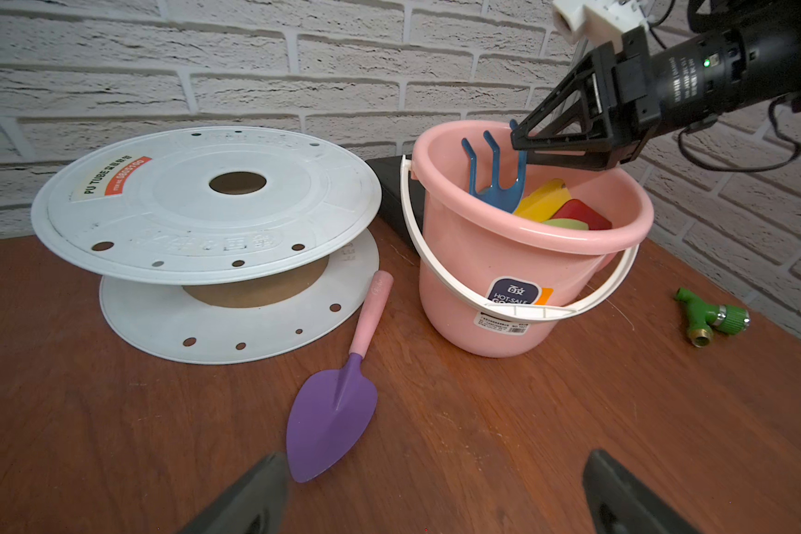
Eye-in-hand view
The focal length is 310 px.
Q1. Is the round pink plastic bucket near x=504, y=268 within 3 centimeters of the gripper's line of approach?
A1. No.

Q2. What side-to-side motion aligns the claw with the purple trowel, in centimeters? Count right as positive.
A2. -9.2

Q3. How far does the purple trowel lie from the point of view of this shot, in centimeters?
A3. 28.1

Q4. The round pink plastic bucket: how far in front of the fingers, along the direction the hand points, in centimeters?
A4. 16.4

